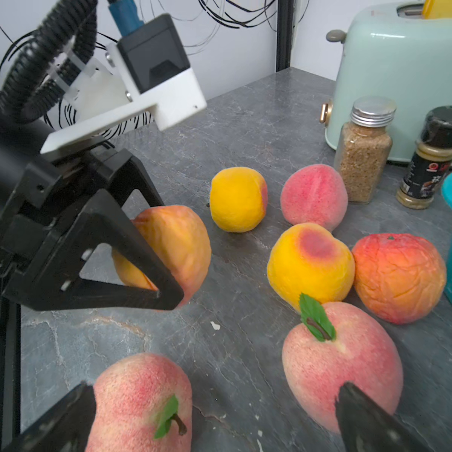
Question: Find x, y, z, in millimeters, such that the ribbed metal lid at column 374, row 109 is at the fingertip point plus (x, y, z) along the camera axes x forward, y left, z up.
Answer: 171, -168, 165

